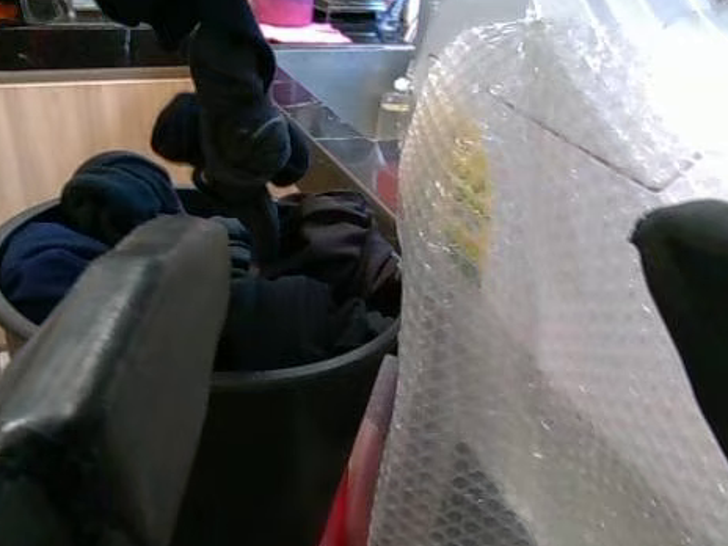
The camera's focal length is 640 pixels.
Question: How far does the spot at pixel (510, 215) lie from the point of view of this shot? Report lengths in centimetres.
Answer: 27.5

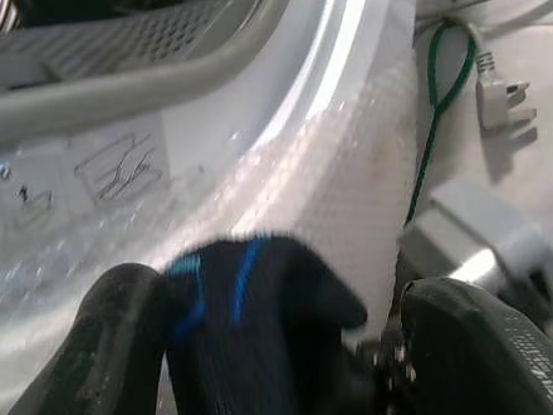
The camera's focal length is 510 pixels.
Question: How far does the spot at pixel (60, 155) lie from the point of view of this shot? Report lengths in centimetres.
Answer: 20.1

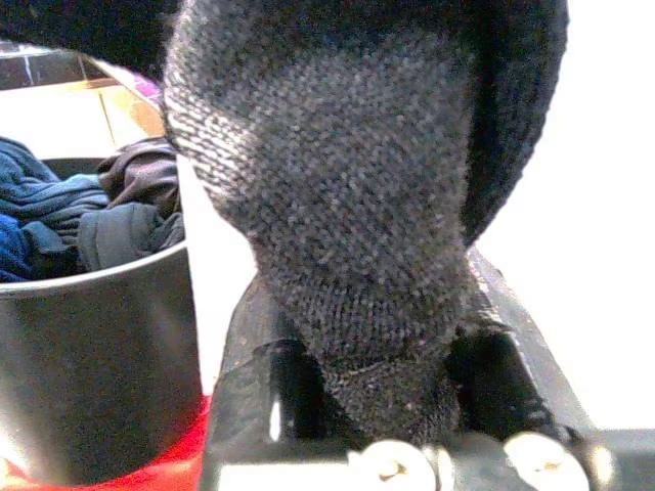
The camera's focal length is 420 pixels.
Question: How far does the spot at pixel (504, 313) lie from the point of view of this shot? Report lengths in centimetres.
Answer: 6.4

